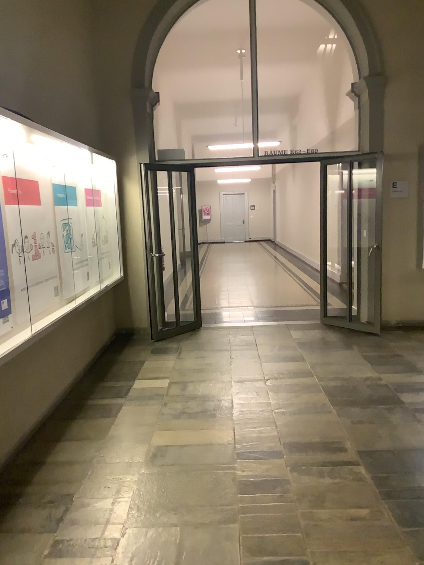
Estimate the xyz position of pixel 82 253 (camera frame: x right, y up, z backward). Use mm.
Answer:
(-1251, 217, -4500)

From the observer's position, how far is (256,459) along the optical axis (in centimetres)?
289

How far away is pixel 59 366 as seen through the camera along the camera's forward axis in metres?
3.91

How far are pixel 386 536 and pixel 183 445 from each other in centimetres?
137

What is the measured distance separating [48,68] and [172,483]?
3411mm

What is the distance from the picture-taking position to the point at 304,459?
286 centimetres

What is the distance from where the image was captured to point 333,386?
13.0ft

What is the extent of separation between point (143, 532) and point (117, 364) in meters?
2.64

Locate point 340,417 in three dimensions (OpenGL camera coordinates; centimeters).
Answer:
(94, -103, -340)

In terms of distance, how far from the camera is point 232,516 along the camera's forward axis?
2.38 meters

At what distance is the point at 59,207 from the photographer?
12.9ft

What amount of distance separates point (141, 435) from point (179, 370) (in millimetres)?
1295

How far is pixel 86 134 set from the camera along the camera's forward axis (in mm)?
4832

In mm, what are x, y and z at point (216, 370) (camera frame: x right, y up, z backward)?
(52, -914, -4500)

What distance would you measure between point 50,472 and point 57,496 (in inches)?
10.6

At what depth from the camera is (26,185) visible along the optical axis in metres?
3.29

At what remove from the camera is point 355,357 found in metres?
4.66

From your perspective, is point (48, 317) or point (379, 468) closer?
point (379, 468)

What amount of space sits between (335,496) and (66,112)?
3.79 m
